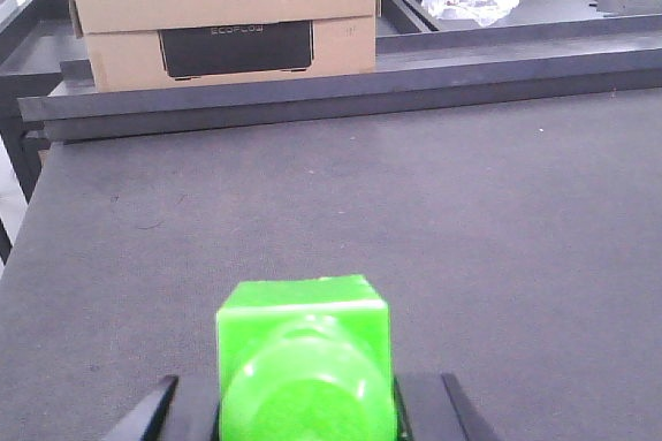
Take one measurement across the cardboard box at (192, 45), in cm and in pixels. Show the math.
Actual size ≈ 47.0 cm
Edges: (86, 45), (374, 45)
Size in pixels = 374 - 86 = 288 px
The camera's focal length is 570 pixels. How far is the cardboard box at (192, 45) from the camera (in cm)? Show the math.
Depth = focal length × actual size / size in pixels = 570 × 47.0 / 288 = 93.0 cm
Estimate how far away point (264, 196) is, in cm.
82.4
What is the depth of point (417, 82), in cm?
100.4
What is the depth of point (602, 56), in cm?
103.3
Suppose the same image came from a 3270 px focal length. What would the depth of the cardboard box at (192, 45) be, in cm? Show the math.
Depth = focal length × actual size / size in pixels = 3270 × 47.0 / 288 = 533.6 cm
